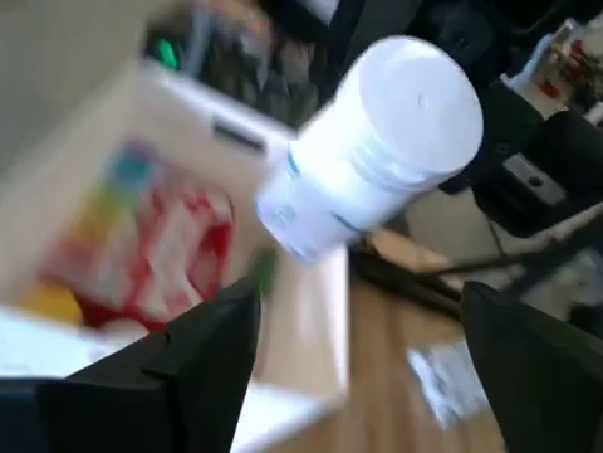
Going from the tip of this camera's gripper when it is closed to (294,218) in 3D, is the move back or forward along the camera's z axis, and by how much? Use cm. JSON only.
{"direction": "forward", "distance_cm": 3.8}

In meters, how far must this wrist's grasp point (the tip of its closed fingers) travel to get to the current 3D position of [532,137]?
0.12

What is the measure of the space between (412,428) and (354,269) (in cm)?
29.0

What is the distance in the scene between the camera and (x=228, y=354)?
0.268 ft

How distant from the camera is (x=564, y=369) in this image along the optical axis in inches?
2.50

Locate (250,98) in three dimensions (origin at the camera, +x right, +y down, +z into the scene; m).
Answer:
(-0.319, -0.809, 2.619)

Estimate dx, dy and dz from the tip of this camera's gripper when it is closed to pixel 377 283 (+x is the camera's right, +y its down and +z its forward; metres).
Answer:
(0.130, 0.090, 0.671)

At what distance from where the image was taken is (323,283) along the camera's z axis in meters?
0.45

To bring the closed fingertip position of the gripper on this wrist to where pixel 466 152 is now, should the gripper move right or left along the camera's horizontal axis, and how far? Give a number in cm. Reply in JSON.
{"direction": "right", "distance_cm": 2.7}

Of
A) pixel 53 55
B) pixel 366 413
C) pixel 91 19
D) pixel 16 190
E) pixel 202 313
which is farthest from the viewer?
pixel 91 19

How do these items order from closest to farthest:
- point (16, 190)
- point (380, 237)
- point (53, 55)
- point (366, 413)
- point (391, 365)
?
point (16, 190)
point (366, 413)
point (391, 365)
point (380, 237)
point (53, 55)

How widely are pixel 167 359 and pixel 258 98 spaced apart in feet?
8.91

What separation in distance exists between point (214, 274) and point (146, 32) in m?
1.83

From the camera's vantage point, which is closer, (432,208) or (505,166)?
(505,166)

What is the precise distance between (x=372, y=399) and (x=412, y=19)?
555 millimetres

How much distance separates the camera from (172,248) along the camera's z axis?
513 millimetres

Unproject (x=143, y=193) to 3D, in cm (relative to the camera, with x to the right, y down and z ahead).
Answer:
(-20.0, -4.2, 53.3)

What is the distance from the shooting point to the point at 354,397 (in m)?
0.59

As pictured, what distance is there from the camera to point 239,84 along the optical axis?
8.379ft

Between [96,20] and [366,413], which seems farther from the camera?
[96,20]

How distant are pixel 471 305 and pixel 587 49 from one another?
6.44 m

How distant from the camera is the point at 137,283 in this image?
460 mm

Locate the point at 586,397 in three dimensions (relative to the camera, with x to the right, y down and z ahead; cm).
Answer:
(4.4, 2.6, 5.9)

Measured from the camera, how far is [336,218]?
5.12 inches

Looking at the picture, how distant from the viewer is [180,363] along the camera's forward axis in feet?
0.21

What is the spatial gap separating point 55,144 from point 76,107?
1.92 meters
